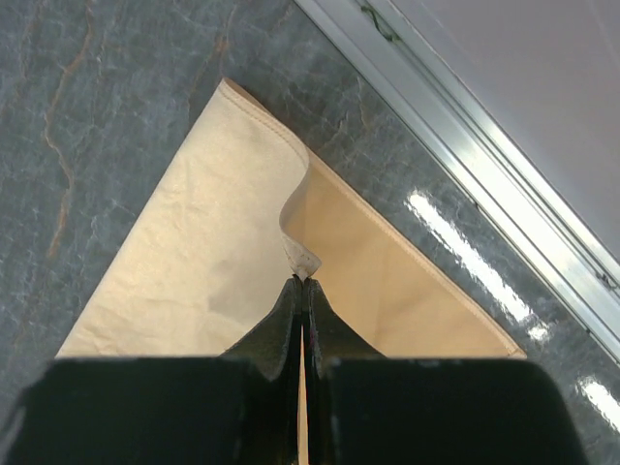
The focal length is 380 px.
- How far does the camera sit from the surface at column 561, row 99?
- 0.24 meters.
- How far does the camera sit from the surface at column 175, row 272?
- 0.29 meters.
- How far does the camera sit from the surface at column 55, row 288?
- 0.34 meters.
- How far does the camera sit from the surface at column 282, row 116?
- 0.27 meters.
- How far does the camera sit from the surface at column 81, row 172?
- 0.31 meters.
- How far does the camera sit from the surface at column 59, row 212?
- 0.32 meters.
